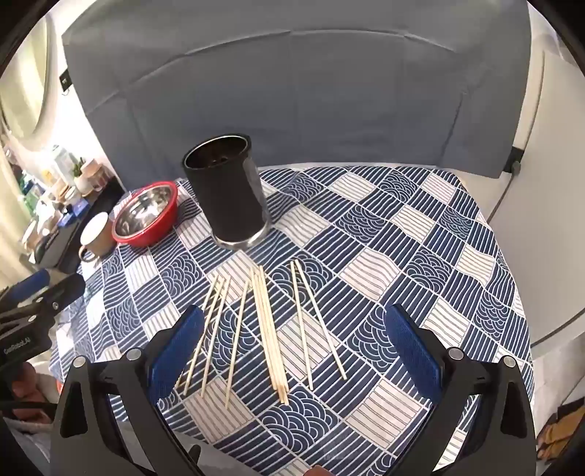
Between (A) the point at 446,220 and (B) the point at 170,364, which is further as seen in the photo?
(A) the point at 446,220

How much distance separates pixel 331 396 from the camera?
0.23 m

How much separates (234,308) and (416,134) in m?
0.51

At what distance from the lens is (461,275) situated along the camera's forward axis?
0.976 feet

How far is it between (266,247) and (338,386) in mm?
245

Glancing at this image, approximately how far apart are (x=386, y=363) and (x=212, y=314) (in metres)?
0.26

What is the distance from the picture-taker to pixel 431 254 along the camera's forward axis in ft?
1.09

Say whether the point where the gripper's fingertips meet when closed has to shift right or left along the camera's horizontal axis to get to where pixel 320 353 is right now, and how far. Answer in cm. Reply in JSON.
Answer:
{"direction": "right", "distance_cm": 3.6}

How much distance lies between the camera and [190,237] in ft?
1.35

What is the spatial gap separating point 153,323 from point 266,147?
42.8cm

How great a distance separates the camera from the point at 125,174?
53.1cm

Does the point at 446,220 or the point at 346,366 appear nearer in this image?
the point at 346,366

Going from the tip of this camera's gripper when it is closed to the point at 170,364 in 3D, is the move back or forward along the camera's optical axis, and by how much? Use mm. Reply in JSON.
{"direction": "back", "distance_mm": 60}

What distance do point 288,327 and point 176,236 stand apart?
11.71 inches

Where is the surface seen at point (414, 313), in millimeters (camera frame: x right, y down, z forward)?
(175, 99, 277)

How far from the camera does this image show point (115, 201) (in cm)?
55.1

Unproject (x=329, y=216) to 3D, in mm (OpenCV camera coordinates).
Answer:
(70, -51, 411)

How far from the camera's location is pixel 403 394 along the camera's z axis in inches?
8.30

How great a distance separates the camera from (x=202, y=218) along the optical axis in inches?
17.53

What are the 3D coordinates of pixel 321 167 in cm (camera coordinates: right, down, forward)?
(6.8, -17.9, 50.2)

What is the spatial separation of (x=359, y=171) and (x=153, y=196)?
0.49 metres

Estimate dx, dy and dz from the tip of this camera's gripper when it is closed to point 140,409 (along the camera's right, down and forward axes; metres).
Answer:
(-0.043, 0.009, -0.090)

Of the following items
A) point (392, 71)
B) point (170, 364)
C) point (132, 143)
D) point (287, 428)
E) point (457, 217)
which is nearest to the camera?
point (170, 364)

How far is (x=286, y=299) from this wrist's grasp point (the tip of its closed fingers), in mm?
194

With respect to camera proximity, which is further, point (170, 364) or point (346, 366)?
point (346, 366)

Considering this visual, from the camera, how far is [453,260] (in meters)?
0.32

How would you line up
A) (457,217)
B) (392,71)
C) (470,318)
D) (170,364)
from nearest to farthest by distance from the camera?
1. (170,364)
2. (470,318)
3. (392,71)
4. (457,217)
